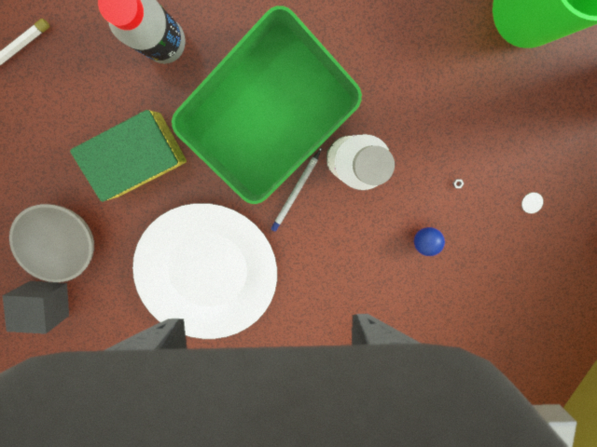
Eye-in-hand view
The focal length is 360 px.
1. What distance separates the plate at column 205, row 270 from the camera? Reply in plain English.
The plate at column 205, row 270 lies at roughly 43.4 centimeters from the camera.
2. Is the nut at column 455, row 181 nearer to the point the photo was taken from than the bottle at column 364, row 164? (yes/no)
No.
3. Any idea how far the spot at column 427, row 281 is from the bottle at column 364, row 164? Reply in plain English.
The Euclidean distance from the spot at column 427, row 281 to the bottle at column 364, row 164 measures 23.4 centimeters.
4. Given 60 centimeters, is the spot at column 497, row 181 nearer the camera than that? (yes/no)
Yes.
